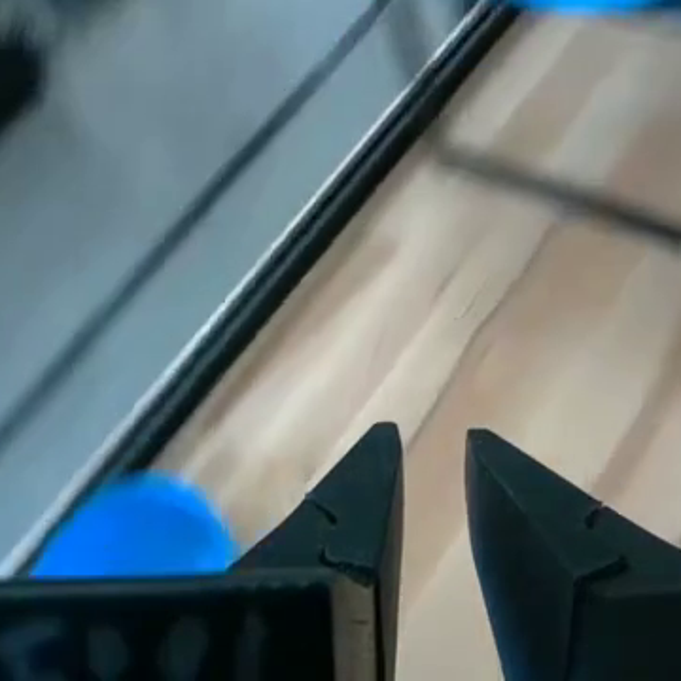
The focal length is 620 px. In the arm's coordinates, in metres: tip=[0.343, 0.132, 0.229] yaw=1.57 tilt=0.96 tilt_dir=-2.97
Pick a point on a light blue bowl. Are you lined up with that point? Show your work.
Light blue bowl: at (146, 530)
Where the gripper would land, going straight down: (515, 639)
Offset right in the image ≈ -0.197 m
Offset up in the image ≈ 0.059 m
Image right, in the arm's axes = (cos(yaw), sin(yaw)) = (cos(1.57), sin(1.57)) = (0.001, 1.000)
Image up, in the arm's axes = (-sin(yaw), cos(yaw)) = (-1.000, 0.001)
Move = offset right · image right + offset up · image up = -0.197 · (0.001, 1.000) + 0.059 · (-1.000, 0.001) = (-0.059, -0.197) m
Goal = tip + move = (0.343, 0.132) + (-0.059, -0.197) = (0.284, -0.065) m
Length of the move = √((-0.059)² + (-0.197)²) = 0.206 m
Lined up (within 0.02 m)? 0.206 ≥ 0.02, so no
